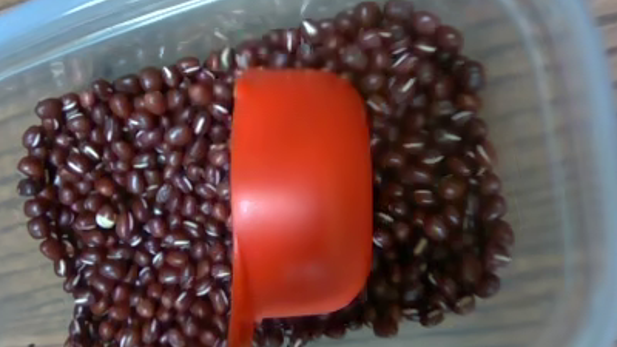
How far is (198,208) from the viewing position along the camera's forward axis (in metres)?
0.144

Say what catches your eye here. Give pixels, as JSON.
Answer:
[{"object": "red plastic scoop", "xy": [300, 184]}]

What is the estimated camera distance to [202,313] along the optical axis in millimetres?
147

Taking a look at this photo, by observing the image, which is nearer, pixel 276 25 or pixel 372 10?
pixel 372 10

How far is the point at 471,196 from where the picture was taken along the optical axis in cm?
13.9

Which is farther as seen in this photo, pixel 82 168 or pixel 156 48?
pixel 156 48

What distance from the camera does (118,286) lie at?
149mm

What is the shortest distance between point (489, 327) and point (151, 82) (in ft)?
0.462

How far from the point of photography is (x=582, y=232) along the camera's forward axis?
17.4 centimetres

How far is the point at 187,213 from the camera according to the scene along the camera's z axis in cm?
14.4

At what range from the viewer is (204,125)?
0.143 m

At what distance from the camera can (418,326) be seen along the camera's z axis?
0.181 m

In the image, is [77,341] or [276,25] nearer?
[77,341]

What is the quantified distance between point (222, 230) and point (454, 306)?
0.068 m

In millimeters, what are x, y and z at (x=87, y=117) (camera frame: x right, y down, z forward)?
(-64, -16, 140)

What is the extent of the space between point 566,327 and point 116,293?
152mm

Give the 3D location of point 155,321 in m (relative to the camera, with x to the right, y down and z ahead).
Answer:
(-0.047, 0.046, 0.148)
